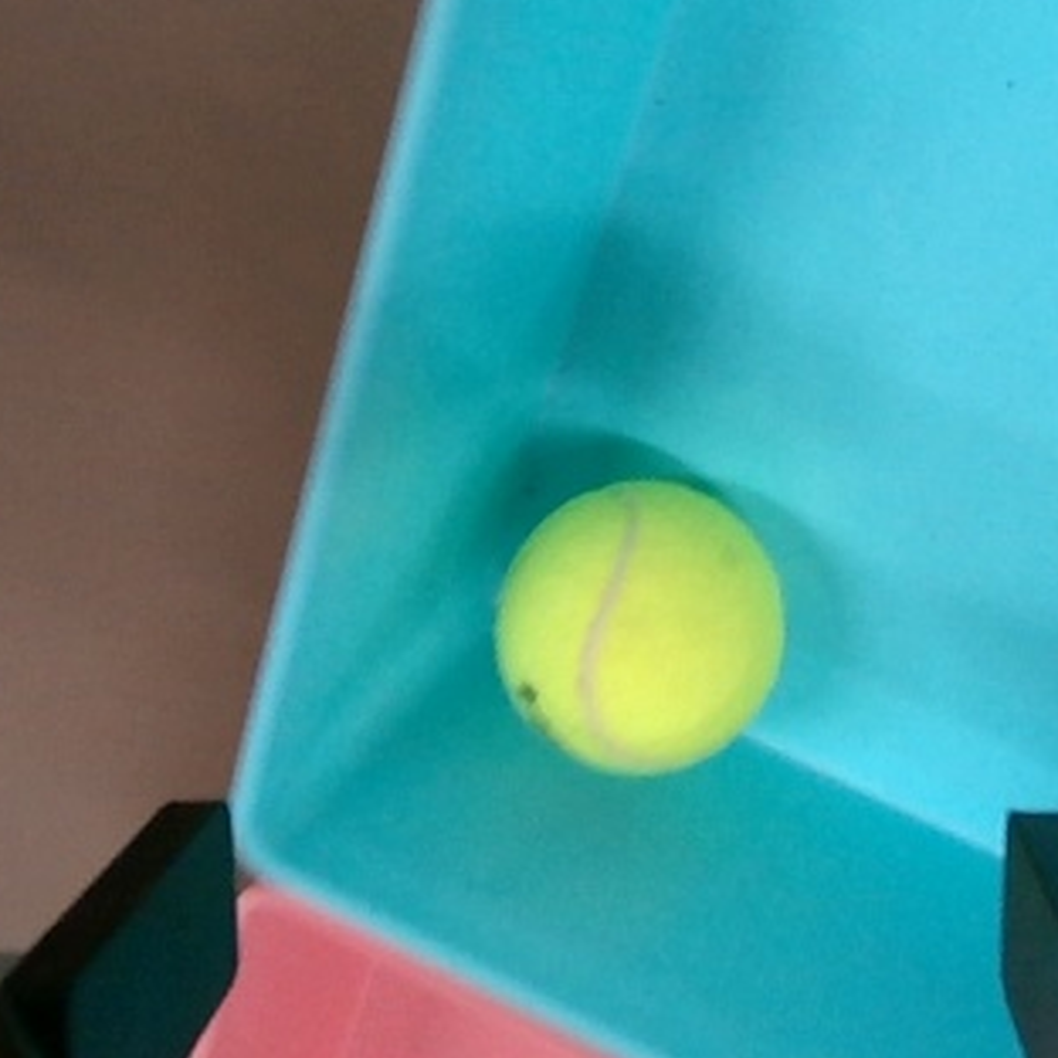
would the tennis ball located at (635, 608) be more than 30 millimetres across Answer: Yes.
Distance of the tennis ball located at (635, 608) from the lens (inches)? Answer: 10.9 inches.
